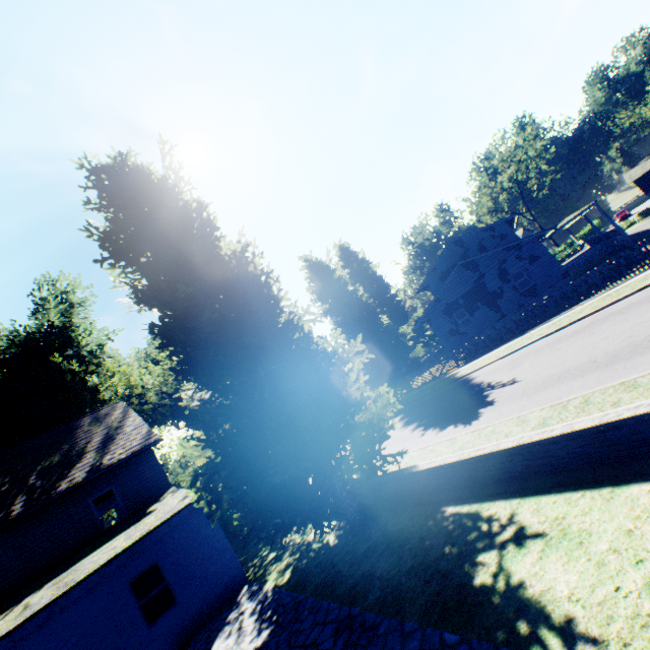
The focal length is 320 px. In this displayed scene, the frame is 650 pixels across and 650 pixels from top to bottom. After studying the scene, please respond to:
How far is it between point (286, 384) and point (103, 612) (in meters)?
8.87

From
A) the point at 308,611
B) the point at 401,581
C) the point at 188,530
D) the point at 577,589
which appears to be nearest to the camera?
the point at 577,589

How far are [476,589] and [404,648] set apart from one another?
138 cm

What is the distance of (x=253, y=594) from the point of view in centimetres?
1027

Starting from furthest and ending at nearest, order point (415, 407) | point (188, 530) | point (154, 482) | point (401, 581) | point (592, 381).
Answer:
point (415, 407) > point (154, 482) > point (188, 530) > point (592, 381) > point (401, 581)

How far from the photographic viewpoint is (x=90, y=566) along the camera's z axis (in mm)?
10555

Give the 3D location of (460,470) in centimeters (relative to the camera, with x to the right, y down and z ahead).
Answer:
(323, 348, 775)

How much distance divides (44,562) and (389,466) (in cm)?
1443

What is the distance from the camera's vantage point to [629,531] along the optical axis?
429 cm

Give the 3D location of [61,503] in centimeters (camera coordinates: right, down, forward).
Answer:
(-1151, 778, 1419)

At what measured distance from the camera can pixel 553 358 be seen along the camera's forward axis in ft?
41.7

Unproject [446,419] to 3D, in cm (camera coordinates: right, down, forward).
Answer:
(532, 417, 1426)

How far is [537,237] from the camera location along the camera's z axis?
23906 millimetres

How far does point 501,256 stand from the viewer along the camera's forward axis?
25188 mm

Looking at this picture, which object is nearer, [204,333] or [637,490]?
[637,490]

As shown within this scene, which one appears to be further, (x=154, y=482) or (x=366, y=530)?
(x=154, y=482)

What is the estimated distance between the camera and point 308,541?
11.4m

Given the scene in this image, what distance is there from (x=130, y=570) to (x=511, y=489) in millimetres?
11785

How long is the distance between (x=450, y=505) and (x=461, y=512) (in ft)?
1.89

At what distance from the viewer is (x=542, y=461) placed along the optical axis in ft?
20.7

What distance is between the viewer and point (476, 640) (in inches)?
168

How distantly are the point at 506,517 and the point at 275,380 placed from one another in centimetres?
630

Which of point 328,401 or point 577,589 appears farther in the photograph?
point 328,401
